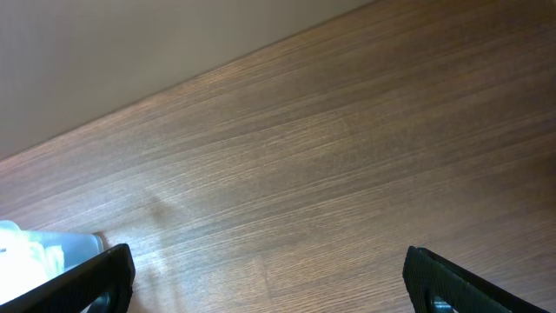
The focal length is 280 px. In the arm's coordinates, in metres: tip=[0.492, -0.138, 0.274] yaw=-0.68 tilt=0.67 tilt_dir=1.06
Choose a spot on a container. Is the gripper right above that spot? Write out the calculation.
Container: at (43, 248)
Spot straight below the gripper: (305, 230)
Error right in the picture: about -0.308 m
Error up in the picture: about -0.021 m
Picture right, in the arm's axes = (cos(yaw), sin(yaw)) = (cos(-0.68), sin(-0.68)) = (0.778, -0.629)
Picture up, in the arm's axes = (-sin(yaw), cos(yaw)) = (0.629, 0.778)
Move = error right * picture right + error up * picture up = -0.308 * (0.778, -0.629) + (-0.021) * (0.629, 0.778) = (-0.253, 0.177) m
Target = tip + move = (0.492, -0.138) + (-0.253, 0.177) = (0.239, 0.039) m
Length of the move = sqrt((-0.253)^2 + 0.177^2) = 0.309 m
Lined up (within 0.02 m)? 0.309 >= 0.02, so no
